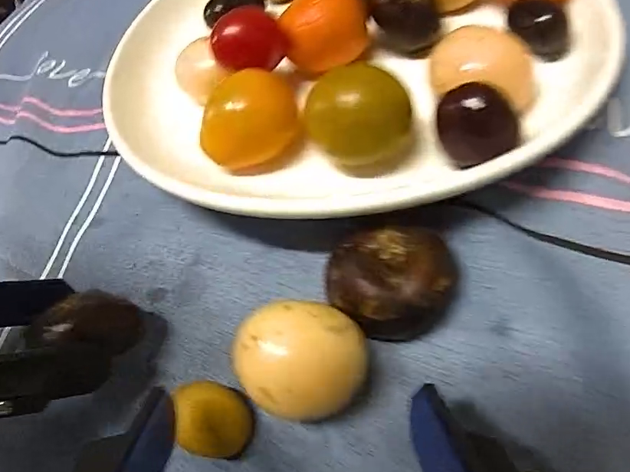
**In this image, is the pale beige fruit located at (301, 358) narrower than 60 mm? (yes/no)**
yes

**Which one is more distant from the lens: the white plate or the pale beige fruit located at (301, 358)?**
the white plate

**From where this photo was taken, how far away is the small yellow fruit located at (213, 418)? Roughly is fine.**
140 mm

